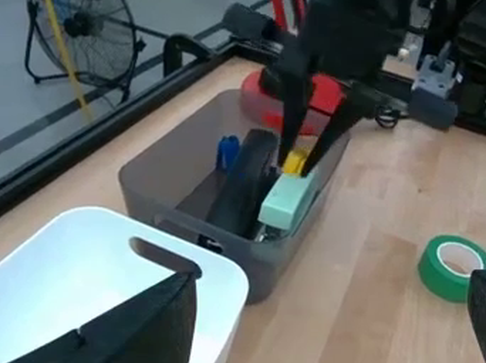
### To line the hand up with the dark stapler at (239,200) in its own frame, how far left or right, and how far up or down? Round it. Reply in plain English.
To center the dark stapler at (239,200) on the tool axis, the gripper moves 5 cm to the left and 7 cm down.

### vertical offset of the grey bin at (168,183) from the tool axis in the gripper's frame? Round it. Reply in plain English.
The gripper's vertical error to the grey bin at (168,183), expressed in its own frame, is 7 cm down.

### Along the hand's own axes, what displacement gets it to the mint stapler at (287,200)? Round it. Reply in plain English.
Using the gripper's own axes, the move from the fingertips to the mint stapler at (287,200) is 1 cm to the left, 7 cm down and 26 cm forward.

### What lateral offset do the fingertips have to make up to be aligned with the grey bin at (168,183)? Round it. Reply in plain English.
The left/right displacement of the grey bin at (168,183) relative to the tool tip is 12 cm to the left.

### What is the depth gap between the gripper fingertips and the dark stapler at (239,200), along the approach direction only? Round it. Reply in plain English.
Along the tool axis, the dark stapler at (239,200) sits beyond the tool tip by 27 cm.

